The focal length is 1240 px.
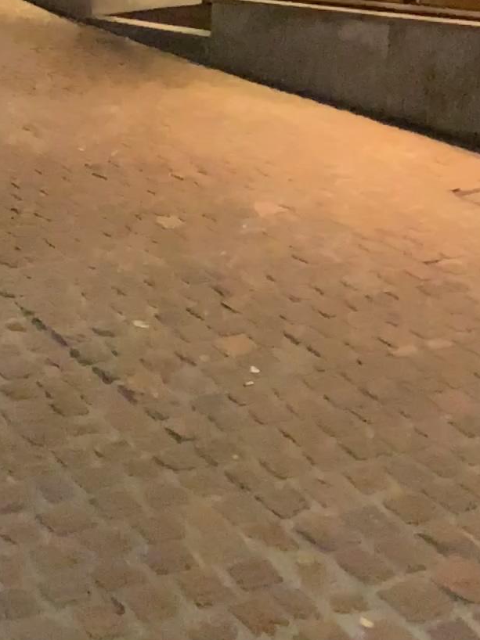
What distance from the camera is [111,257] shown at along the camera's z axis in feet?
12.0

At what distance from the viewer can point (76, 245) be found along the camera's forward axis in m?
3.73

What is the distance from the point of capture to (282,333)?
327 centimetres

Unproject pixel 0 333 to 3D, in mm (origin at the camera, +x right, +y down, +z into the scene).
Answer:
(-602, 33, 3085)

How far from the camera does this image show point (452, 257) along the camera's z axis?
12.9 feet

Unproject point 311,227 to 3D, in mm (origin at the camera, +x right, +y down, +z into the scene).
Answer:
(228, -299, 4085)

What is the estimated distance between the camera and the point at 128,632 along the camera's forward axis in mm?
2045

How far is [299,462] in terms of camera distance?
2.65m

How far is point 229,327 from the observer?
3273 mm

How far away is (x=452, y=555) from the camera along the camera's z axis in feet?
7.80

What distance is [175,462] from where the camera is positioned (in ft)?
8.51
